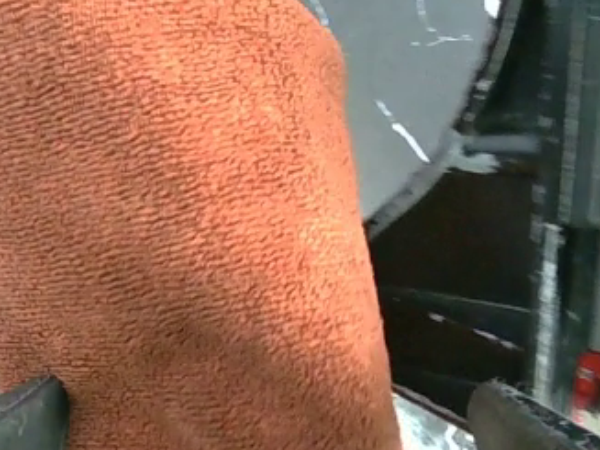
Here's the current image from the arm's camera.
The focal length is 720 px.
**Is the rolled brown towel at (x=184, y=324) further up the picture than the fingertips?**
Yes.

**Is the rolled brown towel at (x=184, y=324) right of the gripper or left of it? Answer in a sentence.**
In the photo, the rolled brown towel is found to the left of the gripper.

